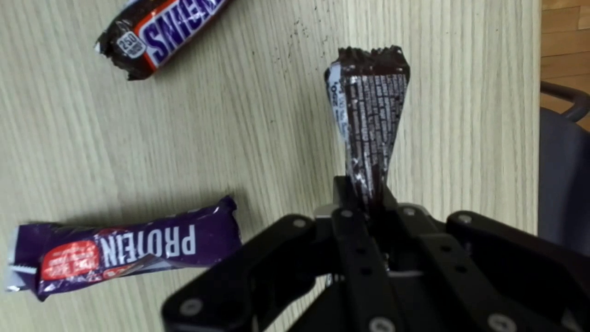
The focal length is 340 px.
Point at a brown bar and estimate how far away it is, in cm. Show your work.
Pixel: (372, 119)
Edges: (366, 51), (371, 208)
Apparent size = √((371 - 366)² + (208 - 51)²) = 157 px
Real size ≈ 6.4 cm
Distance = focal length · real size / apparent size = 340 · 6.4 / 157 = 13.9 cm
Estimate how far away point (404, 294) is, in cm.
8.7
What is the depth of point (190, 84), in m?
0.208
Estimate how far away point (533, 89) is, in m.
0.213
